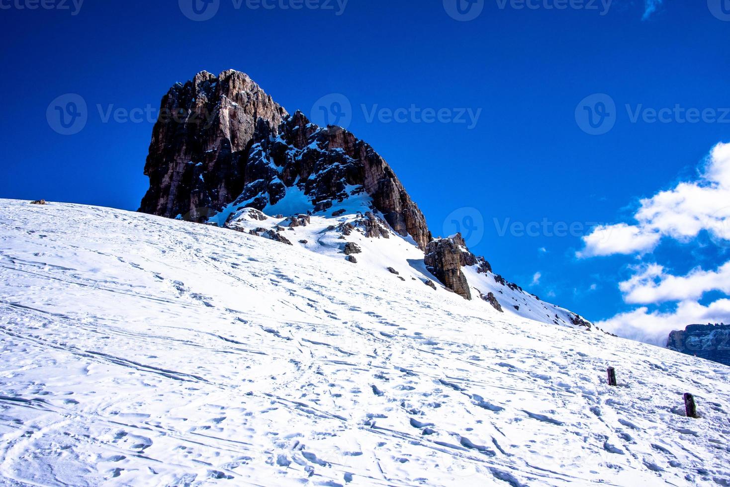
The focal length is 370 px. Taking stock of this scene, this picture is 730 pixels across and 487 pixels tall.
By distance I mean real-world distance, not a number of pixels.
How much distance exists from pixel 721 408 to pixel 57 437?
14.6m

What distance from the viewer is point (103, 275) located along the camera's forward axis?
1523 centimetres

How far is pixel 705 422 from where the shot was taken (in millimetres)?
8453

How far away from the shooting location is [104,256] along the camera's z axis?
1777 cm

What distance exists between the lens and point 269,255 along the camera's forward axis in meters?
25.3

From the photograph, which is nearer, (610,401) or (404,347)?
(610,401)

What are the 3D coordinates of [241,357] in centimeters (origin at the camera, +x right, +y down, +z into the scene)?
(-333, 309, 997)

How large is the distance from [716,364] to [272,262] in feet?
72.5

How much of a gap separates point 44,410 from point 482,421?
27.3 ft

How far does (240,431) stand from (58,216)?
27.0 metres

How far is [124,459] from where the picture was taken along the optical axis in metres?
5.60

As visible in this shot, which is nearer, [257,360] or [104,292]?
[257,360]

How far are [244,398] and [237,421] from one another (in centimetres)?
89

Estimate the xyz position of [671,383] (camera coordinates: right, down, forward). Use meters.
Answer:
(9.47, 4.33, 11.40)

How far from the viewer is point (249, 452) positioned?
6004 millimetres

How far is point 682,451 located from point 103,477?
9954 millimetres

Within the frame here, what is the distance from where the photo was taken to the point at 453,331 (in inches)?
615

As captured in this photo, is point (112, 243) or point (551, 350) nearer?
point (551, 350)

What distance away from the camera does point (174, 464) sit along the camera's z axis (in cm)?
557

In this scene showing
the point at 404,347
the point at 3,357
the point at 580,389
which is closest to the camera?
the point at 3,357

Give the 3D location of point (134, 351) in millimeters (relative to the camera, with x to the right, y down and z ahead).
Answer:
(-5933, 2765, 9461)

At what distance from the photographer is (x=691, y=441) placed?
7.52m

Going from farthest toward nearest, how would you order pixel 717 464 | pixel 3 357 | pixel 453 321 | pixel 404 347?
pixel 453 321
pixel 404 347
pixel 3 357
pixel 717 464
